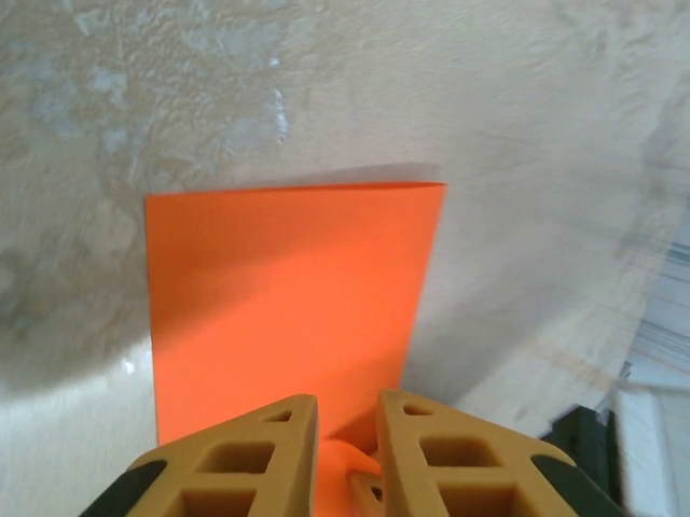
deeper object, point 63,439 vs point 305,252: point 305,252
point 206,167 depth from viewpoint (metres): 0.09
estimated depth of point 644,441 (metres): 0.11
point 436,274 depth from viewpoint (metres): 0.17
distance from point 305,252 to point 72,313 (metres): 0.06
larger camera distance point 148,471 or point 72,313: point 72,313
